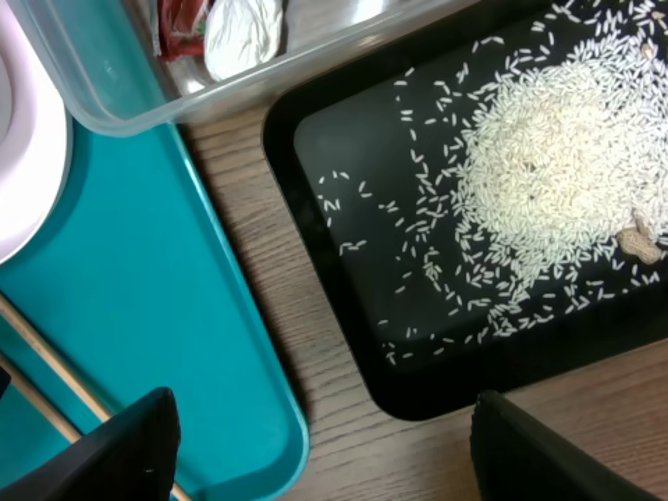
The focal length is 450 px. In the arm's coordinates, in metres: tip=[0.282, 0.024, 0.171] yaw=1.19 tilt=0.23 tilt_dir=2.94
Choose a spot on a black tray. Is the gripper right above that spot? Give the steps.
Black tray: at (334, 131)
Where the gripper would land: (337, 248)
Error right in the picture ≈ -0.002 m
Error up in the picture ≈ 0.067 m
Picture right, in the arm's axes = (cos(yaw), sin(yaw)) = (cos(1.19), sin(1.19)) = (0.372, 0.928)
Picture up, in the arm's axes = (-sin(yaw), cos(yaw)) = (-0.928, 0.372)
Move = error right × picture right + error up × picture up = -0.002 × (0.372, 0.928) + 0.067 × (-0.928, 0.372) = (-0.063, 0.023) m
Goal = tip + move = (0.282, 0.024) + (-0.063, 0.023) = (0.219, 0.047) m
Distance to move = √((-0.063)² + 0.023²) = 0.067 m
Lined up (within 0.02 m)? 0.067 ≥ 0.02, so no
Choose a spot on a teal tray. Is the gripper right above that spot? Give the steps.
Teal tray: at (124, 283)
Where the gripper would land: (337, 248)
Error right in the picture ≈ -0.133 m
Error up in the picture ≈ -0.024 m
Picture right, in the arm's axes = (cos(yaw), sin(yaw)) = (cos(1.19), sin(1.19)) = (0.372, 0.928)
Picture up, in the arm's axes = (-sin(yaw), cos(yaw)) = (-0.928, 0.372)
Move = error right × picture right + error up × picture up = -0.133 × (0.372, 0.928) + (-0.024) × (-0.928, 0.372) = (-0.027, -0.132) m
Goal = tip + move = (0.282, 0.024) + (-0.027, -0.132) = (0.255, -0.108) m
Distance to move = √((-0.027)² + (-0.132)²) = 0.135 m
Lined up (within 0.02 m)? 0.135 ≥ 0.02, so no
